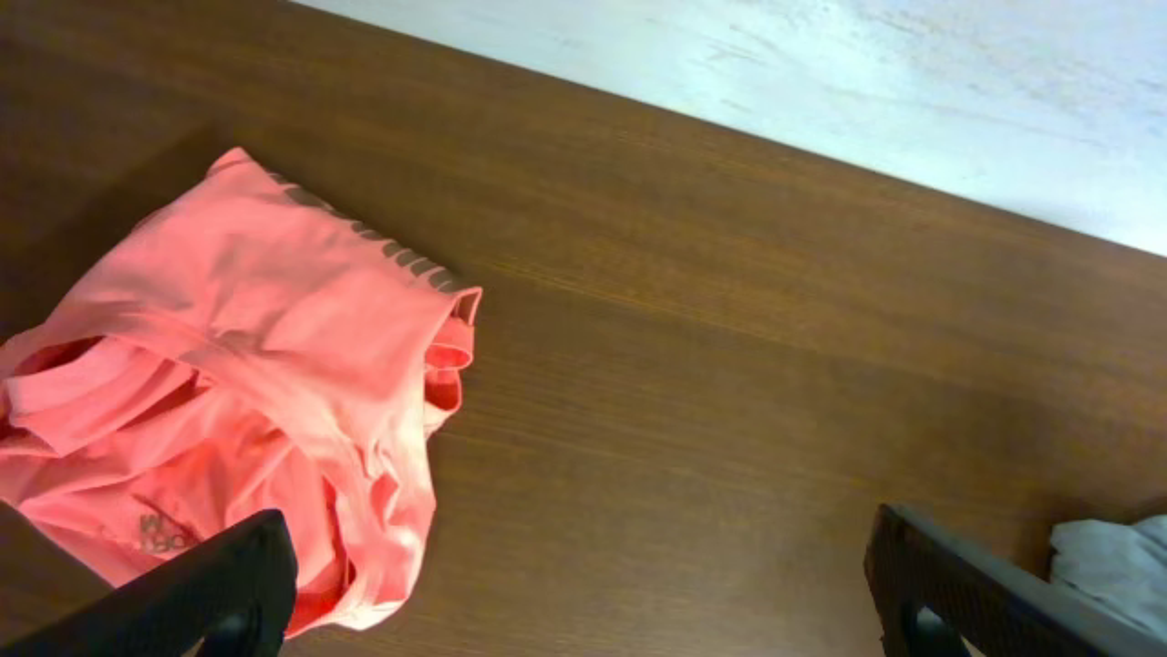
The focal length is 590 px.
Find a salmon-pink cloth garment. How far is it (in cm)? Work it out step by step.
Pixel: (228, 385)
Edges: (65, 301), (431, 516)
Span in pixels = √((431 - 65)² + (516 - 301)²) = 424 px
True span ≈ 21.4 cm
Distance = focal length · true span / span in pixels = 590 · 21.4 / 424 = 29.8 cm
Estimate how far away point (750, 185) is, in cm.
42.7
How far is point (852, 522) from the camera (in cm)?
40.1
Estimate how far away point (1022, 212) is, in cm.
46.9
